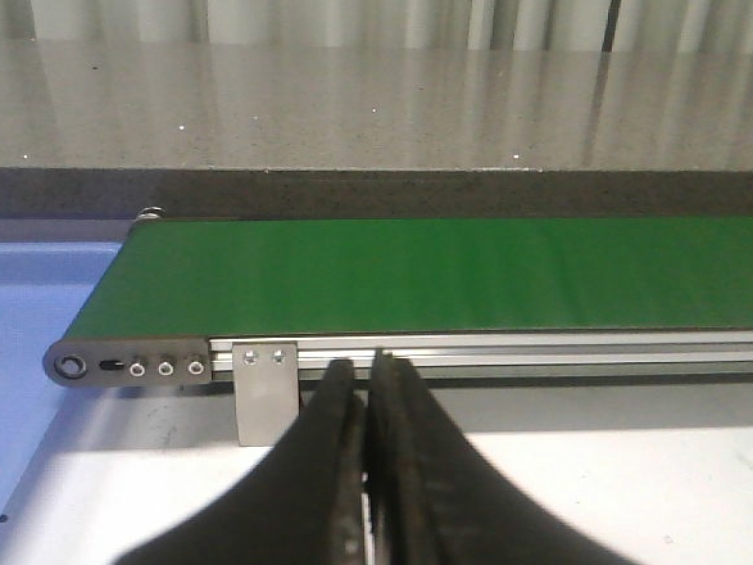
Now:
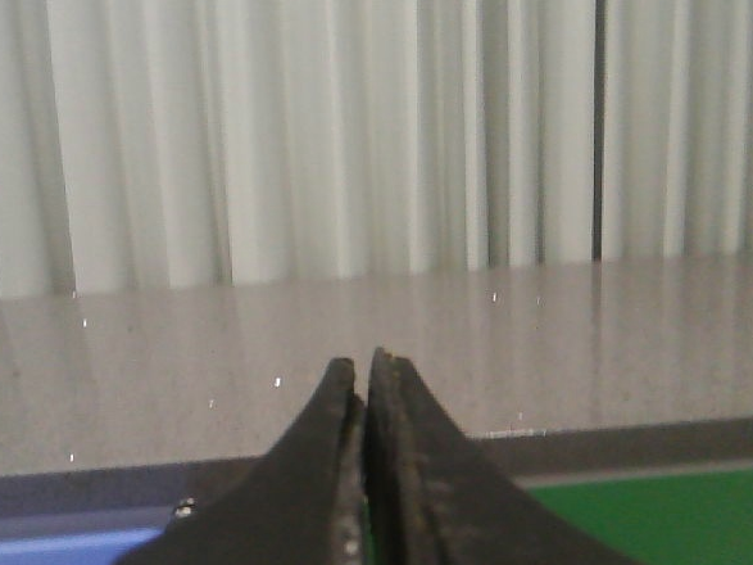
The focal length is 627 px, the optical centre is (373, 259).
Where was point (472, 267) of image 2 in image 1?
[473, 48]
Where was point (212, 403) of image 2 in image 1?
[182, 128]
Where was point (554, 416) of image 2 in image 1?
[551, 159]
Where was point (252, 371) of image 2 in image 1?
[226, 108]
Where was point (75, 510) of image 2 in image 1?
[31, 211]
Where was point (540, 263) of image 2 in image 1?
[546, 50]
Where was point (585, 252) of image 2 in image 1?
[595, 44]
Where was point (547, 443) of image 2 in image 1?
[540, 182]
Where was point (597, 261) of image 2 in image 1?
[607, 52]
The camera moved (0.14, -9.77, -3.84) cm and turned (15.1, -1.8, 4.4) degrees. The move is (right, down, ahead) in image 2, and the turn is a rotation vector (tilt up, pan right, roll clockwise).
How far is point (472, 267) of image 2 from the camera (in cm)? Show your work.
In image 1: (473, 48)
Lens distortion: small
Without the rotation = (473, 48) rotated by (-15.1, 1.8, -4.4) degrees = (478, 213)
Parallax in y = 213 - 267 = -54 px
Pixels from centre = 213 - 259 = -46 px
Depth = (focal length × move down - pixels from centre × move ahead) / parallax = (627 × (-9.77) - (-46) × (-3.84)) / (-54) = (-6125.79 - 176.64) / (-54) = -6302.43 / (-54) = 116.7 cm
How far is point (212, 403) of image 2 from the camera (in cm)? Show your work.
In image 1: (182, 128)
Lens distortion: small
Without the rotation = (182, 128) rotated by (-15.1, 1.8, -4.4) degrees = (203, 309)
Parallax in y = 309 - 403 = -94 px
Pixels from centre = 309 - 259 = 50 px
Depth = (focal length × move down - pixels from centre × move ahead) / parallax = (627 × (-9.77) - 50 × (-3.84)) / (-94) = (-6125.79 - (-192)) / (-94) = -5933.79 / (-94) = 63.1 cm
